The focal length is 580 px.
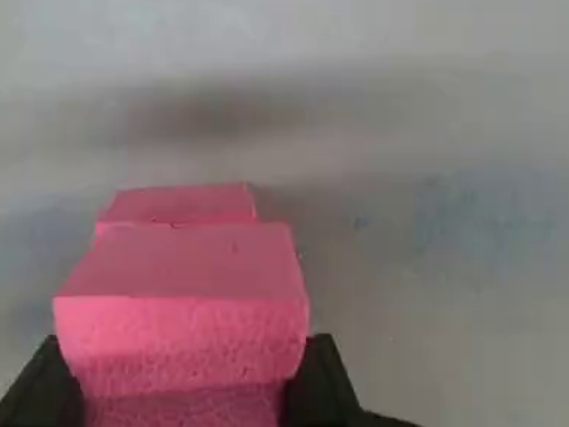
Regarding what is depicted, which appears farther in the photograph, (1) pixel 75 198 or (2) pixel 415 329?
(2) pixel 415 329

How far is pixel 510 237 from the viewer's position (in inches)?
11.74

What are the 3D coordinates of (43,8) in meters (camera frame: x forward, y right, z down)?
(0.243, -0.108, -0.092)

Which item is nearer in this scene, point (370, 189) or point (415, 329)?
point (370, 189)

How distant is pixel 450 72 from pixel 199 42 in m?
0.118

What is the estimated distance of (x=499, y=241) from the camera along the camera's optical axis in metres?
0.298

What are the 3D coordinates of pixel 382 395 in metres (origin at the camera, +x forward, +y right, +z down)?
(0.312, 0.050, 0.094)

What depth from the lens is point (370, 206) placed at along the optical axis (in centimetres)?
28.5

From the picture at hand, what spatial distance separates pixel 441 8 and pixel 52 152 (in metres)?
0.192

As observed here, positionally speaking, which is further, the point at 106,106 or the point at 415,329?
the point at 415,329

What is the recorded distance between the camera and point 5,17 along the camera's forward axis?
241mm

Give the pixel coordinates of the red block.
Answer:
(181, 325)

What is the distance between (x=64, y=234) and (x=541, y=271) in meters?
0.238

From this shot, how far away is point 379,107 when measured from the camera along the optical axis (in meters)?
0.273

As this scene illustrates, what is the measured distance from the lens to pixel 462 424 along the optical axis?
322mm

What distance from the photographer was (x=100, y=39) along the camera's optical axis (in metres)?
0.249

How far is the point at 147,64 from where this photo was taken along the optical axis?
25.5 centimetres

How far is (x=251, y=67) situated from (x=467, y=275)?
15.0cm
